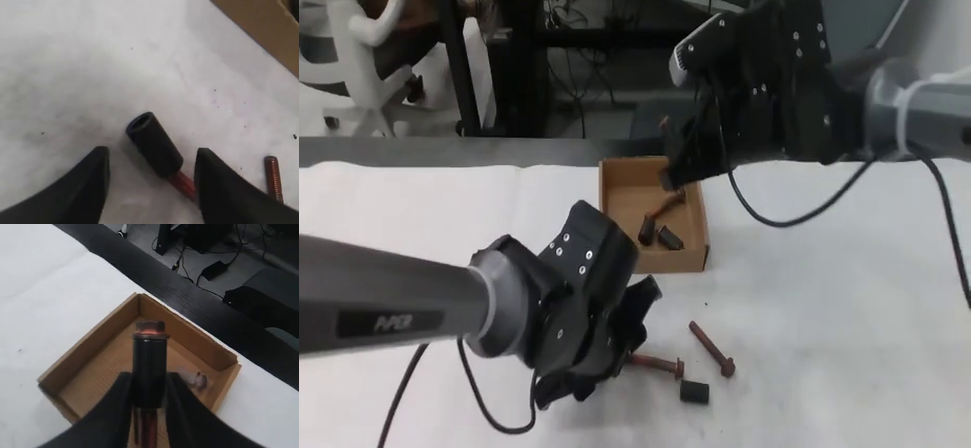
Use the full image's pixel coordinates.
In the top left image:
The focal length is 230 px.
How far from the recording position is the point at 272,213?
64 mm

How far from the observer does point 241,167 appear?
0.578 ft

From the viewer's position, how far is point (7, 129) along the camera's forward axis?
0.106 metres

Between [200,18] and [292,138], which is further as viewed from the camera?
[292,138]

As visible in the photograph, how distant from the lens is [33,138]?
11.1 cm

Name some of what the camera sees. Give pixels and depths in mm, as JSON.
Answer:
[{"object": "reddish bolt shank", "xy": [184, 182], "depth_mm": 140}, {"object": "black sleeve", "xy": [154, 145], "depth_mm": 118}]

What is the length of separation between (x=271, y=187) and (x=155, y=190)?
100 millimetres

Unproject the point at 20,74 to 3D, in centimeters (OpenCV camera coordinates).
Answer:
(-6.0, -1.3, 10.8)

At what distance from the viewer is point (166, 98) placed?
0.145 m

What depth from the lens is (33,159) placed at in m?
0.112

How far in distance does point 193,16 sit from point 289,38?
0.072 meters

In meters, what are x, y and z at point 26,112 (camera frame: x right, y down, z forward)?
(-0.058, 0.005, 0.110)

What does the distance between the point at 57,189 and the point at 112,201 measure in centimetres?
6.1

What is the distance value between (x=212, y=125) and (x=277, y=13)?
3.25 inches

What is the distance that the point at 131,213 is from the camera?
136 millimetres

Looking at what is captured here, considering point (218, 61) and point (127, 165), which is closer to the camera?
point (127, 165)

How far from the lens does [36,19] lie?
0.362ft

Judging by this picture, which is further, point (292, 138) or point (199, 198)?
point (292, 138)
